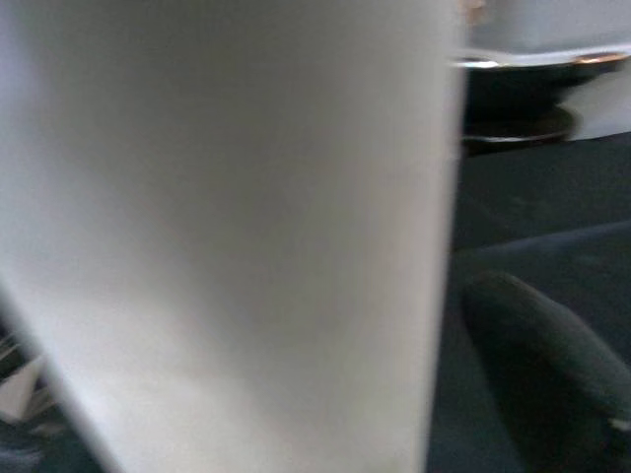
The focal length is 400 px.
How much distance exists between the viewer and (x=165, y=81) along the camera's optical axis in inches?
3.40

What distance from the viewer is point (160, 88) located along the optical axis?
0.09m

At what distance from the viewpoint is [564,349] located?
7.6cm

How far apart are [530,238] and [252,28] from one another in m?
0.31

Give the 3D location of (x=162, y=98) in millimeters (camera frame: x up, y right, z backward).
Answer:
(30, -34, -88)

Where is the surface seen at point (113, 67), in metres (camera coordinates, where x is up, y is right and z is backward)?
(0.036, -0.044, -0.087)

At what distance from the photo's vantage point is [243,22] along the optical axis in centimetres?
8.2

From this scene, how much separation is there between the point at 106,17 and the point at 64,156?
34 mm

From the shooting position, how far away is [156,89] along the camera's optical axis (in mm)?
87

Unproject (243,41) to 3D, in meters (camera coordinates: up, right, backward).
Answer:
(0.040, -0.015, -0.084)

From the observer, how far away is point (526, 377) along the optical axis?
7.2 cm

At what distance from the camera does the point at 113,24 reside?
0.276 ft

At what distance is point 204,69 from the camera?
8.5 cm

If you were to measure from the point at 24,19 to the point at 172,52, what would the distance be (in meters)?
0.03

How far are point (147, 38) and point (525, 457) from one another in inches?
4.25

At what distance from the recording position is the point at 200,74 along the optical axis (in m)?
0.09
